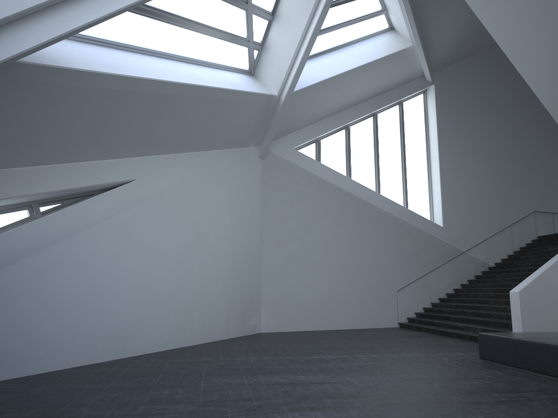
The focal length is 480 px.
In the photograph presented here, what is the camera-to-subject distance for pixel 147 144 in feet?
34.7

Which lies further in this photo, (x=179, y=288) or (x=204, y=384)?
(x=179, y=288)

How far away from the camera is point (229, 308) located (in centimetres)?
1337

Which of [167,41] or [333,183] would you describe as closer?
[167,41]

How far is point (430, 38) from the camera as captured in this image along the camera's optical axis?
1739cm

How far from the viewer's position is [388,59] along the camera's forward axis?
16.8 metres

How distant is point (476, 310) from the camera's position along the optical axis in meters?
14.9

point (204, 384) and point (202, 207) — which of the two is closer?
point (204, 384)

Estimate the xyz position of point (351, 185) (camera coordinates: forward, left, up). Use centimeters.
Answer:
(1725, -260, 85)

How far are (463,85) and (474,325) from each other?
11.2 metres

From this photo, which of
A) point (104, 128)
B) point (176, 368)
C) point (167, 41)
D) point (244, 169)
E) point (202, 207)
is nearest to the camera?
point (176, 368)

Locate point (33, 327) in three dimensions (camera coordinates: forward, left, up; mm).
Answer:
(7653, 3888, -1886)

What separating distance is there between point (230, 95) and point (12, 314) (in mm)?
7031

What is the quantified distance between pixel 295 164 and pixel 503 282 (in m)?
8.21

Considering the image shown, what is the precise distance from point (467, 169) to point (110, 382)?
661 inches

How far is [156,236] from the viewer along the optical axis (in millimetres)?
10629

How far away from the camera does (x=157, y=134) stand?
10.6 meters

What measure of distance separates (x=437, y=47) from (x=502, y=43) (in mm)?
6800

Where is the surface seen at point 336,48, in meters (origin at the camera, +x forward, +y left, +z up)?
(16.16, -1.92, 5.38)

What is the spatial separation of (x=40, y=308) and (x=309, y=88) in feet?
33.7

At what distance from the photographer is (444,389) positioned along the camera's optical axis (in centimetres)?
639

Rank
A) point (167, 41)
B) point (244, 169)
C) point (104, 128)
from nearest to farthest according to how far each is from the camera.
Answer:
point (104, 128) → point (167, 41) → point (244, 169)

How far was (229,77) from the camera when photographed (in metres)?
12.7
